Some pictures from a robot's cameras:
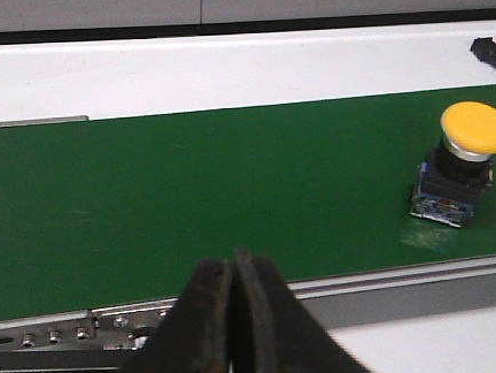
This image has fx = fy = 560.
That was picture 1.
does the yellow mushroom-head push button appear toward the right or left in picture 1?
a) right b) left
a)
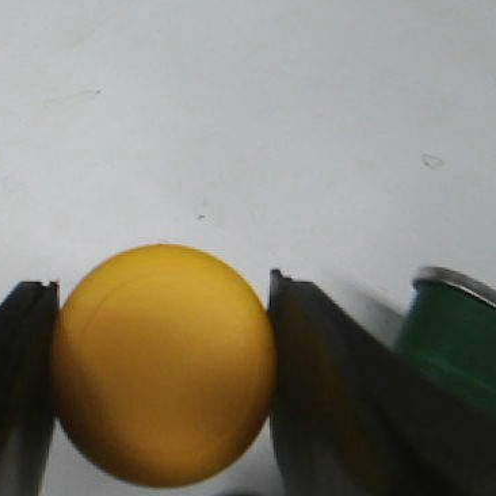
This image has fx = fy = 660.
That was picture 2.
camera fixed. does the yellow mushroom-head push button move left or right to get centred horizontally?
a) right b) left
a)
